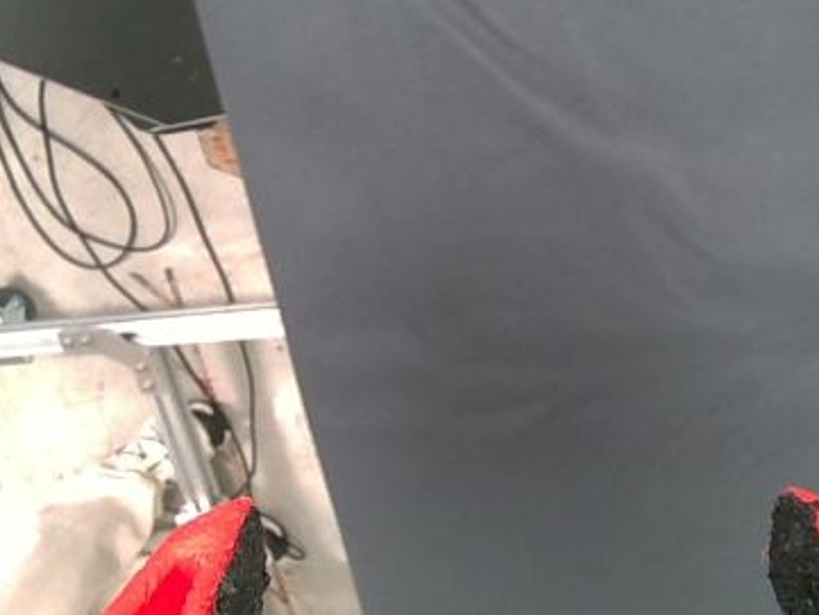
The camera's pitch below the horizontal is 62 deg.
